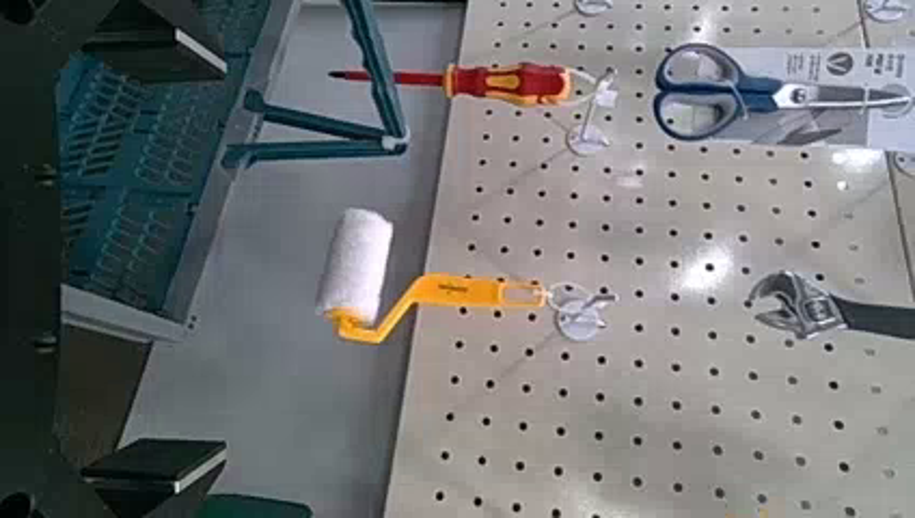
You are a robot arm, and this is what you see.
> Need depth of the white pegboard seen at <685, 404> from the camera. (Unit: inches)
14.1 in.
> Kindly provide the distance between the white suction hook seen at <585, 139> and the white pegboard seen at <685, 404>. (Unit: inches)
9.7 in.
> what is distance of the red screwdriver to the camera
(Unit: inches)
14.3 in.
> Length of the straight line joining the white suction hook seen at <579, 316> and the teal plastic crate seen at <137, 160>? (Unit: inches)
13.6 in.
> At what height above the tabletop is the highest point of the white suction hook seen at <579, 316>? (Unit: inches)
2.0 in.
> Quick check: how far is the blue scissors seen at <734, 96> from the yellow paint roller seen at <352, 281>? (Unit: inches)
12.2 in.
